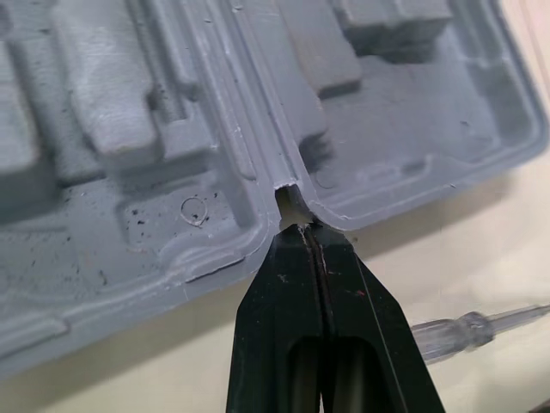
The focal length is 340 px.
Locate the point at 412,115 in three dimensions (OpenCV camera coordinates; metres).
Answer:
(0.058, -0.039, 0.142)

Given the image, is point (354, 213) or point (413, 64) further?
point (413, 64)

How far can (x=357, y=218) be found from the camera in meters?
0.103

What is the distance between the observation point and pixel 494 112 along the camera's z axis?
154 mm

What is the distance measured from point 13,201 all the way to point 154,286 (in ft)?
0.152

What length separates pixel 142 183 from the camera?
0.331 ft

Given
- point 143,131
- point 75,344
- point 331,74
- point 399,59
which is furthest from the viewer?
point 399,59

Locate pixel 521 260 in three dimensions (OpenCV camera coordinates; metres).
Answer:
(0.108, 0.023, 0.147)

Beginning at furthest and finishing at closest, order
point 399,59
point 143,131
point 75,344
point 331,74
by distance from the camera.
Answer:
point 399,59 → point 331,74 → point 143,131 → point 75,344

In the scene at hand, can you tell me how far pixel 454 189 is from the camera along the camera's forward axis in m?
0.128

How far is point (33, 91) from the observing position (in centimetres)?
9.3

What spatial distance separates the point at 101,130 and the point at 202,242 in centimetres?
4.0

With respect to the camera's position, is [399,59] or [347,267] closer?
[347,267]

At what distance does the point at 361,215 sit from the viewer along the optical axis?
0.105 metres

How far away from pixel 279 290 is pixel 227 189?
0.046 m

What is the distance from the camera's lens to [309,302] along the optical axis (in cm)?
6.3

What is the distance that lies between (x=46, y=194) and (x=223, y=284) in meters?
0.053

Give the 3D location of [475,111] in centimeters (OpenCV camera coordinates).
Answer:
(9.2, -4.4, 15.3)

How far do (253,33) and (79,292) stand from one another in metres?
0.091

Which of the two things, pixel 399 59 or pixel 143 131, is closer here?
pixel 143 131

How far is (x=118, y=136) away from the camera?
86mm

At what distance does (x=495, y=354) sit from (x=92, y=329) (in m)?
0.142

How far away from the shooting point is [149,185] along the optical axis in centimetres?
10.2
